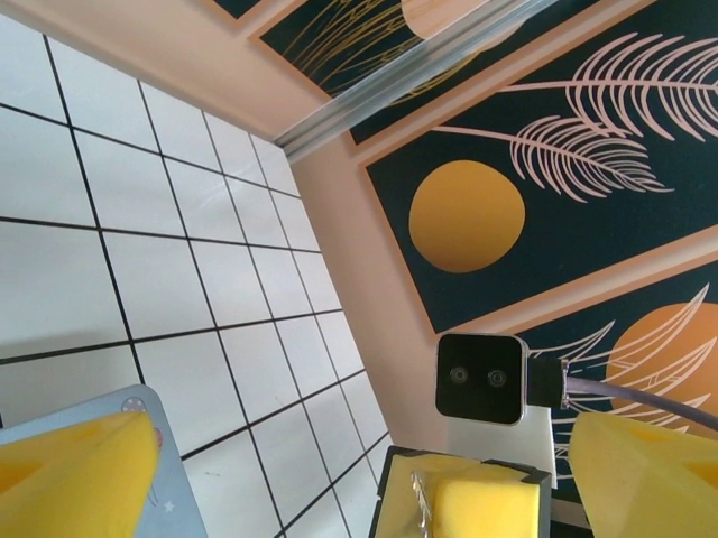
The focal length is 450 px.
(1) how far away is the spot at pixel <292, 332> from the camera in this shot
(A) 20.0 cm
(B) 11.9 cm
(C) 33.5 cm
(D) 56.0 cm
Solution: D
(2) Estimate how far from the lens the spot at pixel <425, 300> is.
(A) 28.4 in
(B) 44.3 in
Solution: A
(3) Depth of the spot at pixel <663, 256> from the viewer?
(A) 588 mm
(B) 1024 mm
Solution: A
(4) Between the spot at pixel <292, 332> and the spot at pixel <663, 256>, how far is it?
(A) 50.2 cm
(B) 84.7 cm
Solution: A
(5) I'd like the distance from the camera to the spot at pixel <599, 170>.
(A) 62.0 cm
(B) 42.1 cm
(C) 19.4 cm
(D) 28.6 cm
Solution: A
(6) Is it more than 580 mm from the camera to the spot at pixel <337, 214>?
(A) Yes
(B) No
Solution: A
